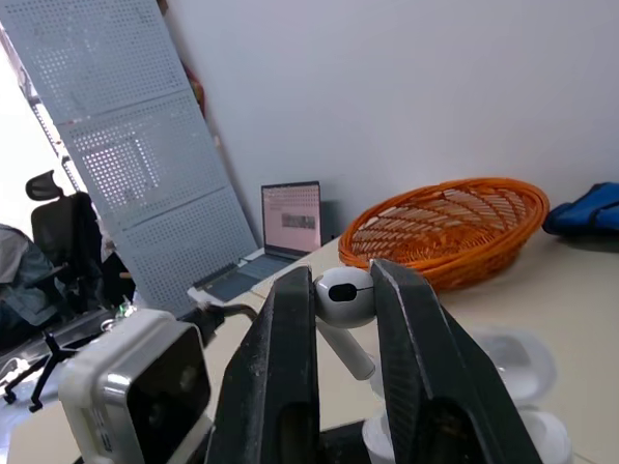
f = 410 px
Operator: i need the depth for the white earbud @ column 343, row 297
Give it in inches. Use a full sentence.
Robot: Looking through the camera, the white earbud @ column 343, row 297 is about 3.9 inches away.
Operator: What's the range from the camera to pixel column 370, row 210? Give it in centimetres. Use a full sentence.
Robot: From the lens, pixel column 370, row 210 is about 65.4 centimetres away.
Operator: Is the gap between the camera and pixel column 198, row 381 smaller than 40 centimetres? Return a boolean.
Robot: True
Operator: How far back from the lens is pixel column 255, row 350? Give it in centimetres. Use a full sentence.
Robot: Pixel column 255, row 350 appears at a camera distance of 6.9 centimetres.
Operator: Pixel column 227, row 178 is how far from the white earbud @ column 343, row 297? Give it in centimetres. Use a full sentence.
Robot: Measured point to point, the white earbud @ column 343, row 297 and pixel column 227, row 178 are 137.7 centimetres apart.
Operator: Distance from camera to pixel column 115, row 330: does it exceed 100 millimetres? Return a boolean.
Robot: True
